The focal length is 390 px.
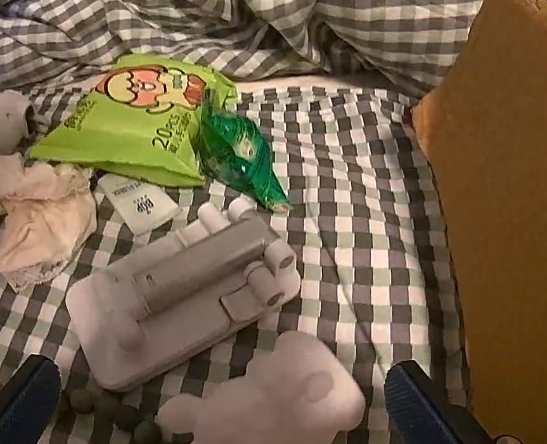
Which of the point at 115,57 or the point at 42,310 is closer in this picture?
the point at 42,310

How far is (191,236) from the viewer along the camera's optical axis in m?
0.20

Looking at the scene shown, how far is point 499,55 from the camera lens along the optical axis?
0.14 meters

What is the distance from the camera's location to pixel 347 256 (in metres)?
0.20

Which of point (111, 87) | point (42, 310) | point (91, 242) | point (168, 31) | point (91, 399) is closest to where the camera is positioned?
point (91, 399)

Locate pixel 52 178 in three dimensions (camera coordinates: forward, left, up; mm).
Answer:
(185, 117, 25)

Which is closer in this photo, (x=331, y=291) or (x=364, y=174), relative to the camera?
(x=331, y=291)

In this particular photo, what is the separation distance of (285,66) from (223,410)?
10.45 inches

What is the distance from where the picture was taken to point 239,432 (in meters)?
0.12

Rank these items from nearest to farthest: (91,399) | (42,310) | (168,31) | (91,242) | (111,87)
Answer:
(91,399) → (42,310) → (91,242) → (111,87) → (168,31)

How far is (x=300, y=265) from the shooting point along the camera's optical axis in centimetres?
19.9

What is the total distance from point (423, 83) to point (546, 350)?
0.742 feet

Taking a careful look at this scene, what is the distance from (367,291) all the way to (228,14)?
24.6cm

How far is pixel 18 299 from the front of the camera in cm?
17.4

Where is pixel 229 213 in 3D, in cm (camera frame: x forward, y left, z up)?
(20.0, 2.3, 0.5)

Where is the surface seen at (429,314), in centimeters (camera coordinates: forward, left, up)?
(17.7, -7.7, -4.4)

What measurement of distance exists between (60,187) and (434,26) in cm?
25.3

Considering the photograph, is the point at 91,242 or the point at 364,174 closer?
the point at 91,242

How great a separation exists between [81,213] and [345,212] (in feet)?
0.48

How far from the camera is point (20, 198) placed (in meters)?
0.18

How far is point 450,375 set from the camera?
0.16 metres

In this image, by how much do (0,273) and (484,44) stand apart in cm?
27.8

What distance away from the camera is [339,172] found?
0.784 ft
